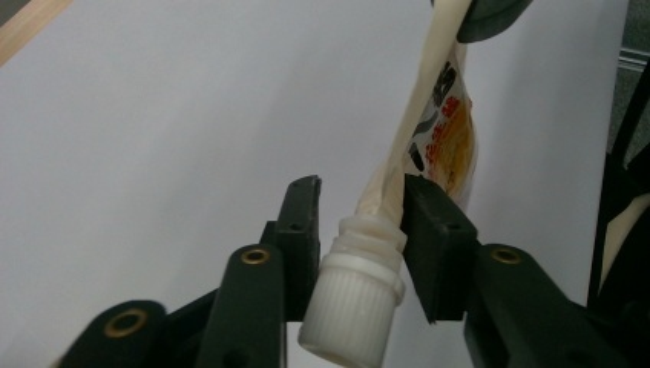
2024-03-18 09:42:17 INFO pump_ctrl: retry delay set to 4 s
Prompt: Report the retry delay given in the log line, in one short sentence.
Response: The retry delay is 4 s.

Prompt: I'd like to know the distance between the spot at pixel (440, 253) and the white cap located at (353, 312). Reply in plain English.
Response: Close to 2.3 cm.

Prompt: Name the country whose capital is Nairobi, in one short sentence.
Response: Nairobi is the capital of Kenya.

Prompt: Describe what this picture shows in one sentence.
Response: A black two-fingered gripper is around the neck of a soft pouch with a ribbed white cap, above a plain pale surface.

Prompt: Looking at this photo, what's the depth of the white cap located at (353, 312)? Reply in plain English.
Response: 6.8 cm.

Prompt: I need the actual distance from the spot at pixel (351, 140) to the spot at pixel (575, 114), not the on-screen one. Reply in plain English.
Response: Close to 16.1 cm.

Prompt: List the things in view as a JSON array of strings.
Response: ["black gripper fingers", "pouch with a printed design", "ribbed white cap", "pale surface"]

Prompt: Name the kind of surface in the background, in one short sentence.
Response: It is a plain, pale, flat surface.

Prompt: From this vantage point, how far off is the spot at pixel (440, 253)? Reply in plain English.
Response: Looks like 7.2 cm.

